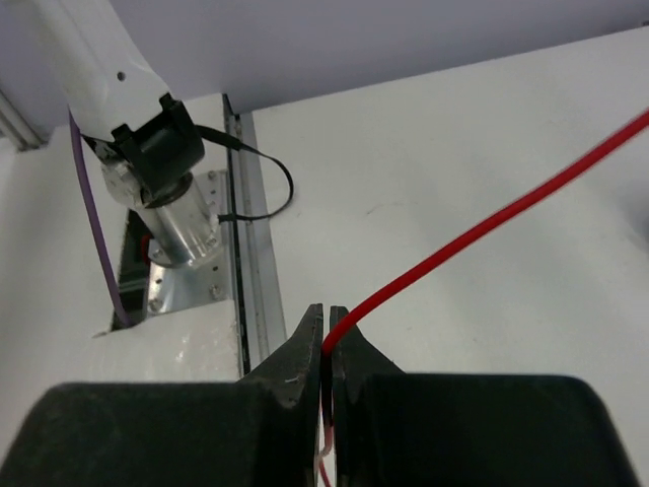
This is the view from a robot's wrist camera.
What's the camera depth reading for pixel (x=505, y=111)?
[A] 54.3 cm
[B] 101.6 cm
[C] 29.0 cm

[A]

distance camera pixel (x=465, y=161)
[A] 151.8 cm
[B] 86.2 cm
[C] 49.0 cm
[D] 267.2 cm

[C]

Pixel (x=139, y=88) or pixel (x=306, y=250), which one's closer?
[A] pixel (x=139, y=88)
[B] pixel (x=306, y=250)

[A]

Checking: how far is pixel (x=316, y=288) from my camera right now?
[A] 107.7 cm
[B] 65.6 cm
[C] 24.3 cm
[D] 39.9 cm

[D]

Find the distance between pixel (x=447, y=180) and the camera.
[A] 27.8 cm
[B] 47.3 cm
[C] 16.3 cm
[D] 9.6 cm

[B]

Estimate, in the real 3D scene, the distance from pixel (x=316, y=288) to pixel (x=465, y=161).
[A] 82.3 cm
[B] 24.9 cm
[C] 45.3 cm
[D] 13.7 cm

[B]

Report the point-to-point distance between pixel (x=306, y=250) and pixel (x=505, y=111).
[A] 34.5 cm
[B] 130.6 cm
[C] 67.1 cm

[A]

